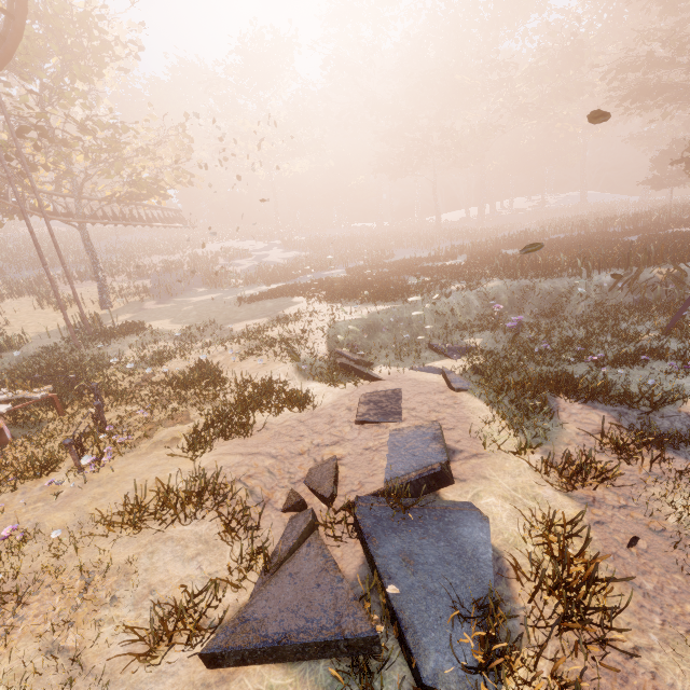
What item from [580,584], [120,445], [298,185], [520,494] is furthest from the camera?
[298,185]

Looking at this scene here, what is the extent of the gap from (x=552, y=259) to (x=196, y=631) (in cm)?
2123

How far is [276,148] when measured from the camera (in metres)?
47.4

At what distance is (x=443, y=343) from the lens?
11.9 m

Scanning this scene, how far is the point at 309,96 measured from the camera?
53.2 m

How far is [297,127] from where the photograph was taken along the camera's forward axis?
179 feet

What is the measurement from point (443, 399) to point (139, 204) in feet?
109

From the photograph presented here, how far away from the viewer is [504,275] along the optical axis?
1628 centimetres

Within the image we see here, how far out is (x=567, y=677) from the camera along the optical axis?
3.03m

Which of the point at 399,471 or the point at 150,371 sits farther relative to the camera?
the point at 150,371

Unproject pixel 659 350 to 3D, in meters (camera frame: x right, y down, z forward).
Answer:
(7.64, 0.14, 8.39)

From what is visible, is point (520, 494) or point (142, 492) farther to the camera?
point (142, 492)

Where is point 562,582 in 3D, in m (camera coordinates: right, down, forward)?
(2.35, 2.57, 3.73)

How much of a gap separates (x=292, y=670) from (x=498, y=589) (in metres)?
2.41

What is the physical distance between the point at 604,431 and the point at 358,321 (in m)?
8.70

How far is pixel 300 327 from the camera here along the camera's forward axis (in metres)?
14.1

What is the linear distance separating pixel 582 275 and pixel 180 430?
1594 cm

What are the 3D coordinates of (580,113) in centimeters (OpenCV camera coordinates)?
(4248, -4171, 6222)

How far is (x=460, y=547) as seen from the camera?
4.48 meters

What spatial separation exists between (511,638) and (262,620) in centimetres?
260

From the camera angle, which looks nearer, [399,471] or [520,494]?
[520,494]

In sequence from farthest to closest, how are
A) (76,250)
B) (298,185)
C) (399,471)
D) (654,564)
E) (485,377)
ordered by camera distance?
(298,185)
(76,250)
(485,377)
(399,471)
(654,564)

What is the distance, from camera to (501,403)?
7445 mm
